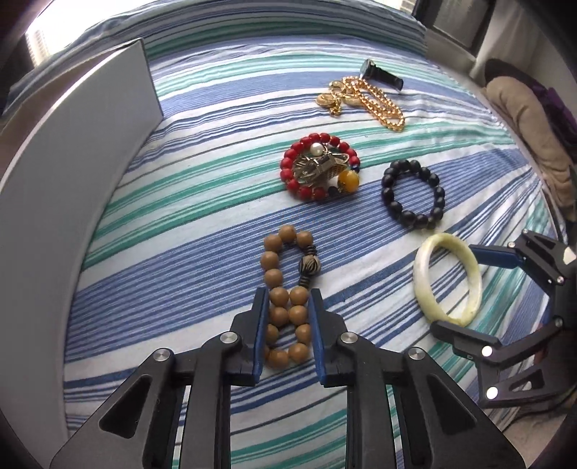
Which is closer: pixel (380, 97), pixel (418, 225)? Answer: pixel (418, 225)
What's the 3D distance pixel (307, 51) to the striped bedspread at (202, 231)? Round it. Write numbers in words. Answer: thirty-five centimetres
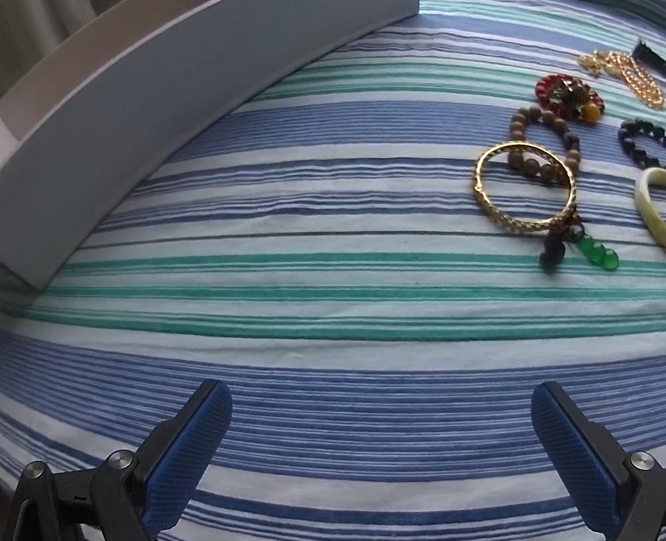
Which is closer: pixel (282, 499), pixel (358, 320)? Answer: pixel (282, 499)
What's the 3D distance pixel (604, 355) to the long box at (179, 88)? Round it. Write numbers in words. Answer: thirty-two centimetres
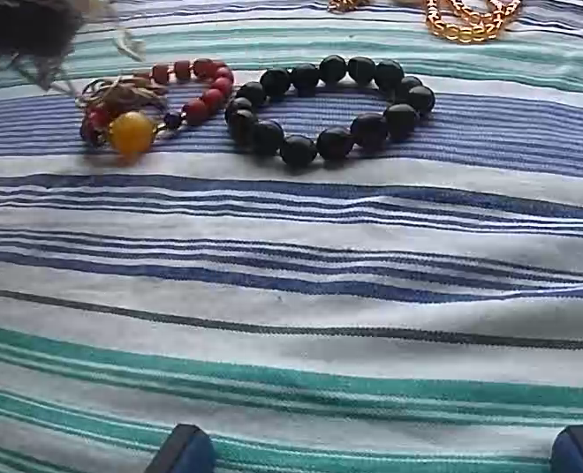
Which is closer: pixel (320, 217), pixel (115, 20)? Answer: pixel (320, 217)
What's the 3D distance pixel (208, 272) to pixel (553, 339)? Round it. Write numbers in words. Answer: ten centimetres
